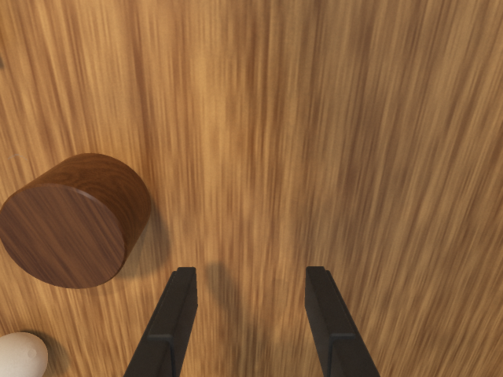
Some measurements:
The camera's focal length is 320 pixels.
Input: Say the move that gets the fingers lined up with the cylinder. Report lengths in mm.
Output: left by 61; up by 29
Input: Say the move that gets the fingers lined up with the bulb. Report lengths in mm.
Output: left by 115; down by 53
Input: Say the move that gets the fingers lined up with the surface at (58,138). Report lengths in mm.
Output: left by 80; up by 55
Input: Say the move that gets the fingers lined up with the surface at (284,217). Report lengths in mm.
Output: right by 16; up by 18
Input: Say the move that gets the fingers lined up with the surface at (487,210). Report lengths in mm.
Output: right by 110; up by 21
